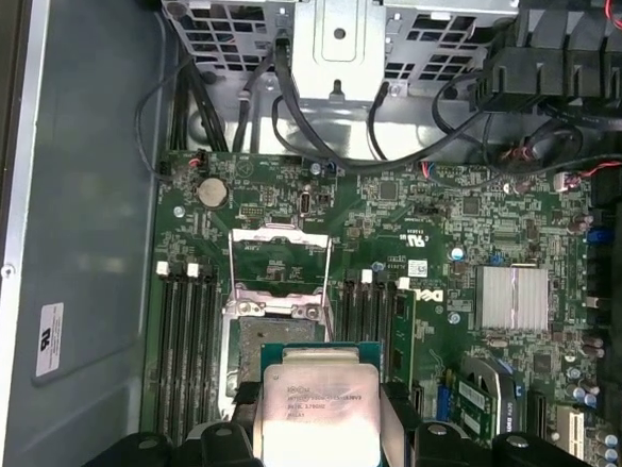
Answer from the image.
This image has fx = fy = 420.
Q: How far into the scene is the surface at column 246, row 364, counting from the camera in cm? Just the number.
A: 28.4
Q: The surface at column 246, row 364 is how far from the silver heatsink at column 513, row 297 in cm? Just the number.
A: 18.4
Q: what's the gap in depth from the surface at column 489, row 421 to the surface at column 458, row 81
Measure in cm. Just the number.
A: 7.0
